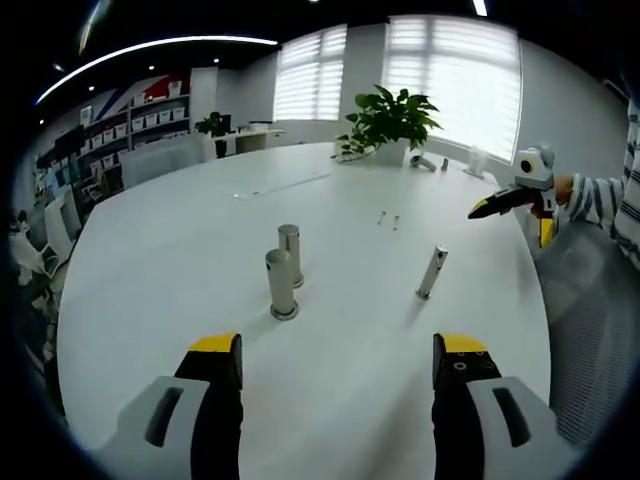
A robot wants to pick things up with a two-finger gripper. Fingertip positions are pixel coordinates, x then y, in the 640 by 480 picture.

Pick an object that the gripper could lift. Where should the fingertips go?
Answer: [[250, 277], [313, 293]]

